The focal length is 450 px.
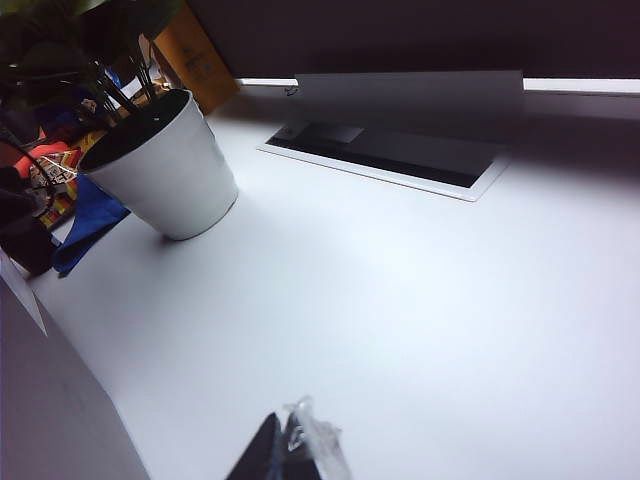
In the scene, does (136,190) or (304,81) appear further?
(304,81)

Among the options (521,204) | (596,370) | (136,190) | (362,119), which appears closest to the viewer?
(596,370)

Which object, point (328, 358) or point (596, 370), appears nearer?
point (596, 370)

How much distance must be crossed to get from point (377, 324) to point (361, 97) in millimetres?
358

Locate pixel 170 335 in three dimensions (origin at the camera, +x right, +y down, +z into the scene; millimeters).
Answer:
(-155, 96, 454)

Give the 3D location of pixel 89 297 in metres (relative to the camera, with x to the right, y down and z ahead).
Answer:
(-0.305, 0.076, 0.591)

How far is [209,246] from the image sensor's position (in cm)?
55.0

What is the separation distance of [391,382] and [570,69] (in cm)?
32.6

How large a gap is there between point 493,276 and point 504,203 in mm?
80

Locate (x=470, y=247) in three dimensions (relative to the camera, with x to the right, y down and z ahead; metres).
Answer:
(0.115, 0.007, 0.362)

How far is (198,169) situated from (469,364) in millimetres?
380

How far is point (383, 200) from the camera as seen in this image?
0.46m

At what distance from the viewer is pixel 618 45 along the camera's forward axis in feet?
1.22

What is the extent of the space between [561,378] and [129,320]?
431mm

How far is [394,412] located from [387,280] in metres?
0.12

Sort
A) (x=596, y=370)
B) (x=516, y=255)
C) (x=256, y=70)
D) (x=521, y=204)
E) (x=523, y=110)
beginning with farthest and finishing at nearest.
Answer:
(x=256, y=70) → (x=523, y=110) → (x=521, y=204) → (x=516, y=255) → (x=596, y=370)

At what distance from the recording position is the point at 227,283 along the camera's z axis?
0.48 meters

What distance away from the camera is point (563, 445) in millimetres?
235

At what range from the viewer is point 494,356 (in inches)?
11.31

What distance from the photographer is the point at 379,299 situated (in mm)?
365

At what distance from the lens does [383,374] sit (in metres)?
0.31

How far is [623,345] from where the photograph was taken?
10.14 inches

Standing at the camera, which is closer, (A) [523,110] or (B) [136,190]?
(A) [523,110]
